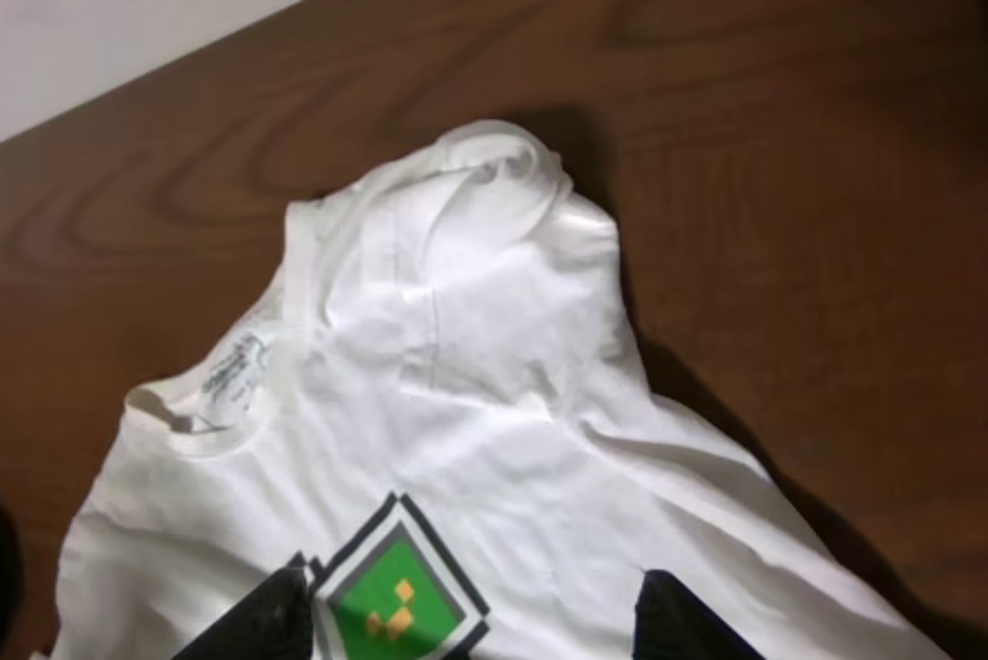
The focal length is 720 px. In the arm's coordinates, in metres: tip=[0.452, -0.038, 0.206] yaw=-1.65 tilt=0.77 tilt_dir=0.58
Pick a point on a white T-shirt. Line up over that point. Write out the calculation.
White T-shirt: pixel (420, 440)
Spot straight below the gripper: (746, 532)
Error right in the picture ≈ -0.157 m
Error up in the picture ≈ 0.038 m
Picture right, in the arm's axes = (cos(yaw), sin(yaw)) = (cos(-1.65), sin(-1.65)) = (-0.079, -0.997)
Picture up, in the arm's axes = (-sin(yaw), cos(yaw)) = (0.997, -0.079)
Move = error right * picture right + error up * picture up = -0.157 * (-0.079, -0.997) + 0.038 * (0.997, -0.079) = (0.050, 0.154) m
New position = tip + move = (0.452, -0.038) + (0.050, 0.154) = (0.502, 0.116) m
Length of the move = sqrt(0.050^2 + 0.154^2) = 0.162 m
Lined up to begin with (within 0.02 m)? 0.162 >= 0.02, so no
